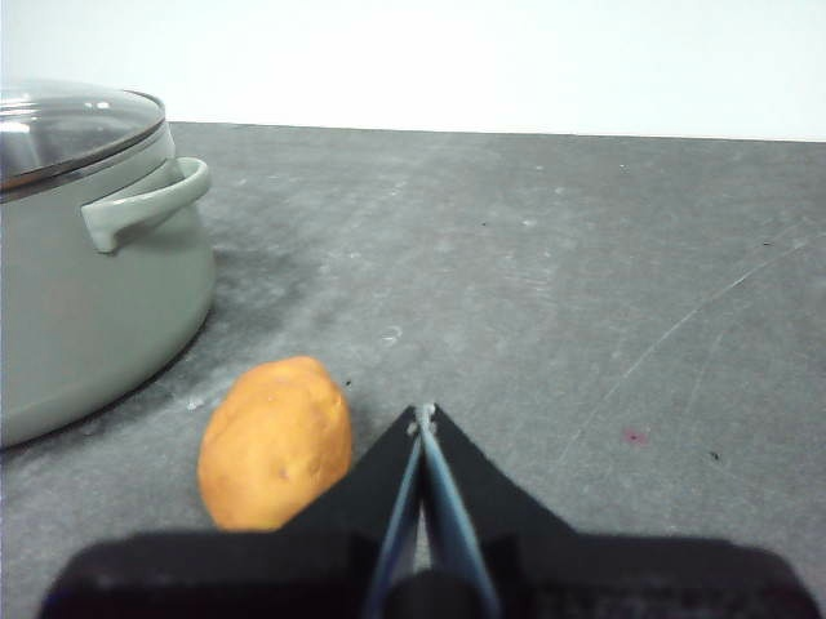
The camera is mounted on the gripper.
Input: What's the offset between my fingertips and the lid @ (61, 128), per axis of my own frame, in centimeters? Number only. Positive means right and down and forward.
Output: -24.6, -4.3, 30.1
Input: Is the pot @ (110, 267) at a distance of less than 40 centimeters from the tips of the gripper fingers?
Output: yes
